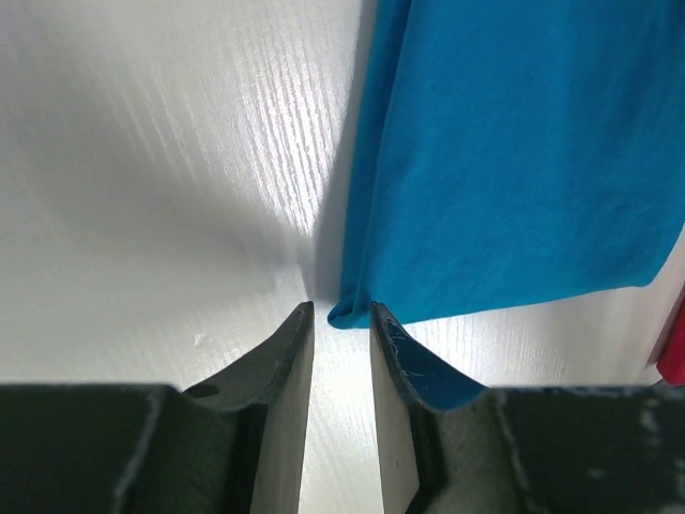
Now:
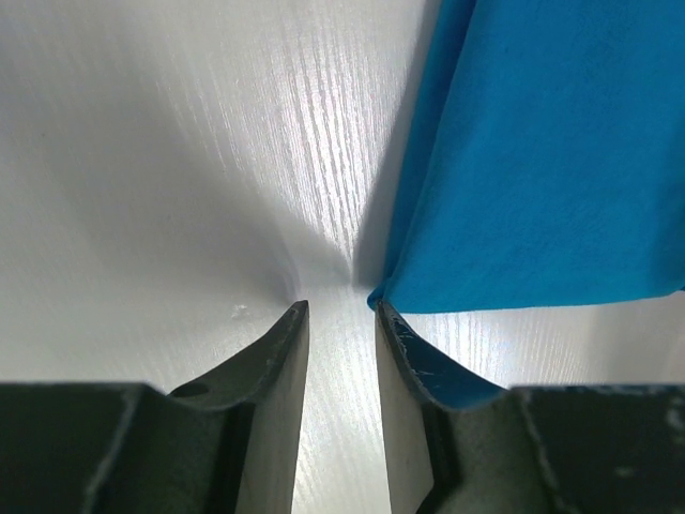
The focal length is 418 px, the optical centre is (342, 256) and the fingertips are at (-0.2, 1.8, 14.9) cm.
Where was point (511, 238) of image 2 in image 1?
[456, 252]
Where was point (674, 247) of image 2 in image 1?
[610, 244]
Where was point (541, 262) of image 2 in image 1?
[486, 271]
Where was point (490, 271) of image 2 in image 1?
[441, 283]
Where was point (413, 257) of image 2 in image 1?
[370, 280]
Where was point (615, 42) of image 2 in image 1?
[534, 72]
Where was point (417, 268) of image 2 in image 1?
[375, 288]
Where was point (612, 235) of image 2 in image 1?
[552, 237]
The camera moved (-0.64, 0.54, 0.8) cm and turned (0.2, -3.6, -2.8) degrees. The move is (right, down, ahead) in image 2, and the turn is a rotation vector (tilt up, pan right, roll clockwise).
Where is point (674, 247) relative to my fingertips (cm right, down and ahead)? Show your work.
Same point in image 1: (610, 244)
Lens distortion: small
Without the rotation = (610, 244) rotated by (-0.2, 3.6, 2.8) degrees = (649, 259)
Parallax in x = 649 - 674 = -25 px
Pixels from centre = 649 - 342 = 307 px
Depth = (focal length * move right - pixels from centre * move ahead) / parallax = (418 * (-0.64) - 307 * 0.8) / (-25) = (-267.52 - 245.6) / (-25) = -513.12 / (-25) = 20.5 cm
Right of the camera ≈ 16.6 cm
Down from the camera ≈ -0.4 cm
From the fingertips = (right, down, depth) - fingertips = (16.6, -0.4, 20.5) - (-0.2, 1.8, 14.9) = (16.8, -2.2, 5.6) cm
Between the fingers? no
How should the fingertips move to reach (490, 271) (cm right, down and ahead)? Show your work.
Same point in image 1: (441, 283)
Lens distortion: small
Without the rotation = (441, 283) rotated by (-0.2, 3.6, 2.8) degrees = (468, 290)
Parallax in x = 468 - 490 = -22 px
Pixels from centre = 468 - 342 = 126 px
Depth = (focal length * move right - pixels from centre * move ahead) / parallax = (418 * (-0.64) - 126 * 0.8) / (-22) = (-267.52 - 100.8) / (-22) = -368.32 / (-22) = 16.7 cm
Right of the camera = (x - centre x) * depth / focal length = (490 - 342) * 16.7 / 418 = 5.9 cm
Down from the camera = (y - centre y) * depth / focal length = (271 - 256) * 16.7 / 418 = 0.6 cm
From the fingertips = (right, down, depth) - fingertips = (5.9, 0.6, 16.7) - (-0.2, 1.8, 14.9) = (6.1, -1.2, 1.8) cm
Between the fingers? no
